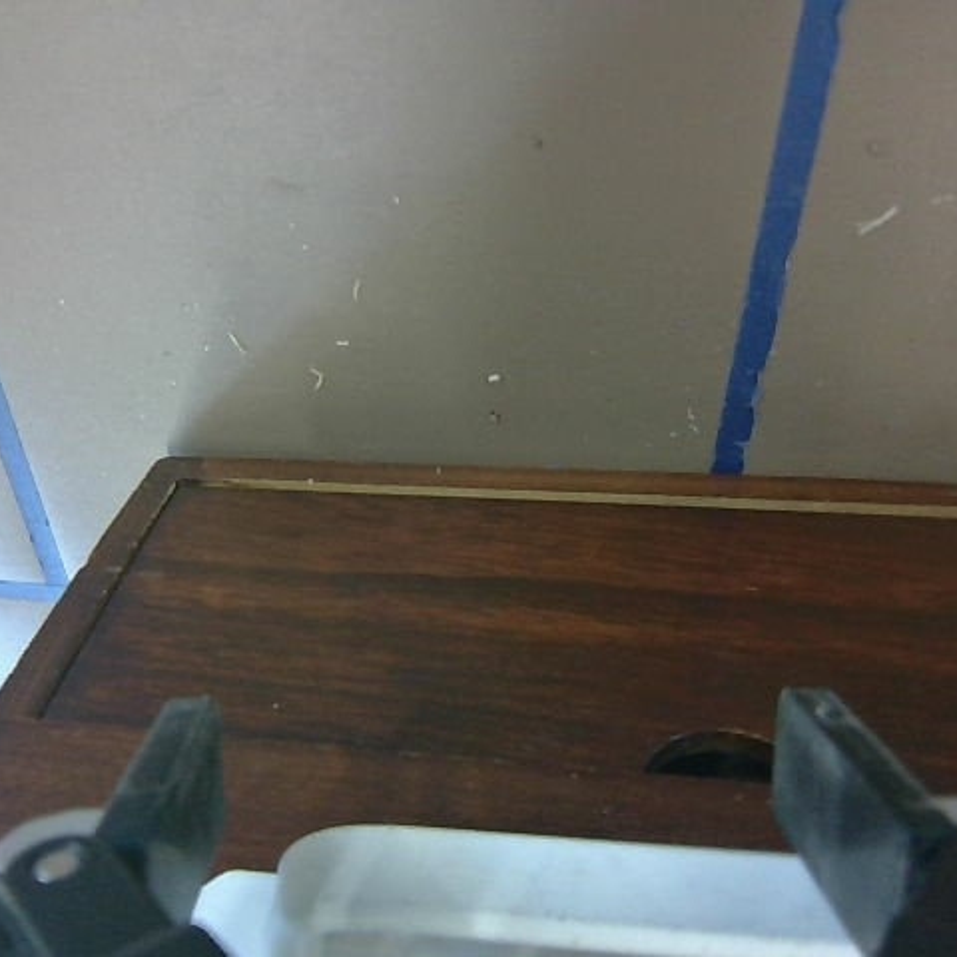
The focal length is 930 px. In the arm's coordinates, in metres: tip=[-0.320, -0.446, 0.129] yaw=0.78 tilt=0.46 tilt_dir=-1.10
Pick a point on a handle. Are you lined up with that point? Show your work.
Handle: at (575, 886)
Going straight down, the gripper lands at: (547, 332)
Offset right in the image ≈ 0.016 m
Offset up in the image ≈ -0.037 m
Image right, in the arm's axes = (cos(yaw), sin(yaw)) = (cos(0.78), sin(0.78)) = (0.711, 0.703)
Image up, in the arm's axes = (-sin(yaw), cos(yaw)) = (-0.703, 0.711)
Move = offset right × image right + offset up × image up = 0.016 × (0.711, 0.703) + (-0.037) × (-0.703, 0.711) = (0.037, -0.015) m
Goal = tip + move = (-0.320, -0.446) + (0.037, -0.015) = (-0.283, -0.461) m
Distance to move = √(0.037² + (-0.015)²) = 0.040 m
Lined up (within 0.02 m)? 0.040 ≥ 0.02, so no
